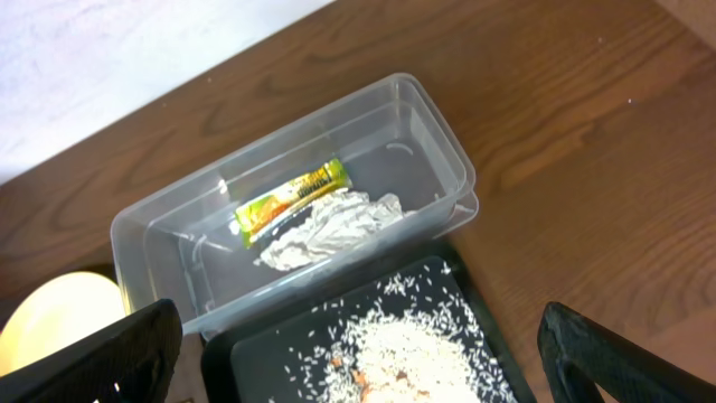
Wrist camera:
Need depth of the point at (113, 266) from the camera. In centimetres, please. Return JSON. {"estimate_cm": 44.2}
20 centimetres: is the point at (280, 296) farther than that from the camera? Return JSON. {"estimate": true}
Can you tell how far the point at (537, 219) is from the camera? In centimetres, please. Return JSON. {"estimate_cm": 36.8}
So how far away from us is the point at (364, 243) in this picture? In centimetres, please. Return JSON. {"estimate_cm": 31.6}
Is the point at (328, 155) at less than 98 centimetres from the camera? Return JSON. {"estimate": true}
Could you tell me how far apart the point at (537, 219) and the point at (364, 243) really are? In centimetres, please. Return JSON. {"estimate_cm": 18.6}
